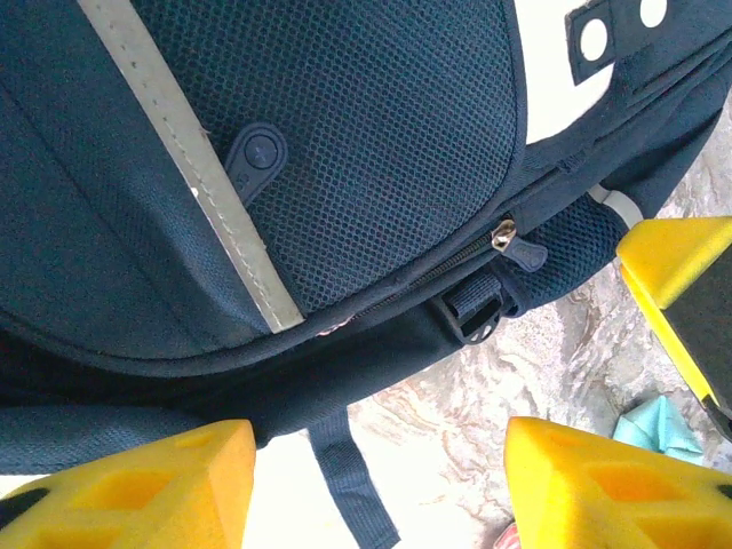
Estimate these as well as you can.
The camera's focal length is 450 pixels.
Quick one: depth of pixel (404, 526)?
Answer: 28.3 cm
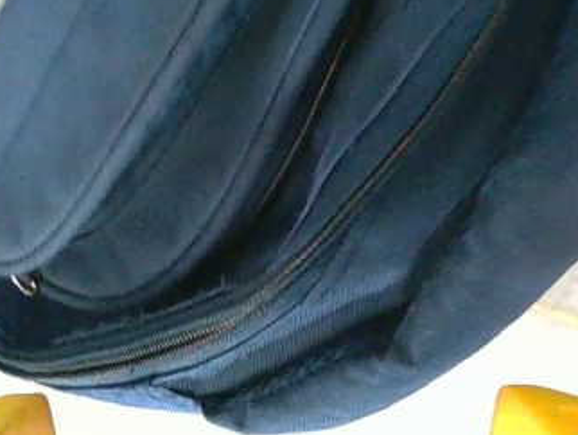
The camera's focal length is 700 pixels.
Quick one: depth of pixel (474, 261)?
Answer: 13.5 cm
